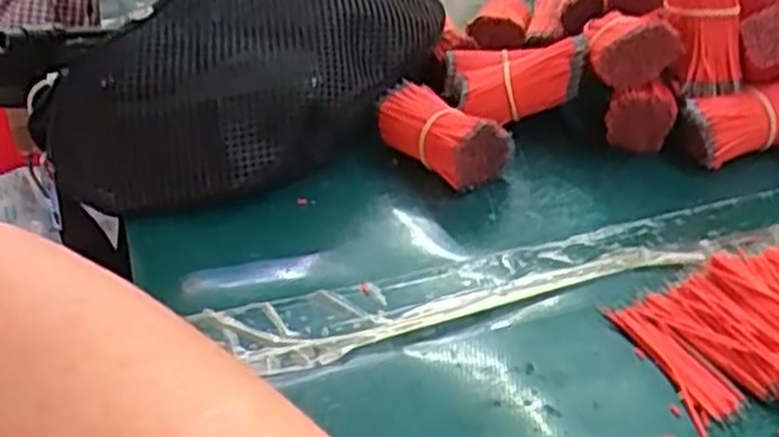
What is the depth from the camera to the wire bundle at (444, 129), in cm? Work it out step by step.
Edge pixels: (384, 96), (501, 173)
Real size across the line of sight ≈ 7.3 cm
Size in the image = √((501 − 384)² + (173 − 96)²) = 140 px
Focal length ≈ 820 px
Depth = focal length × real size ÷ size in the image = 820 × 7.3 ÷ 140 = 42.8 cm
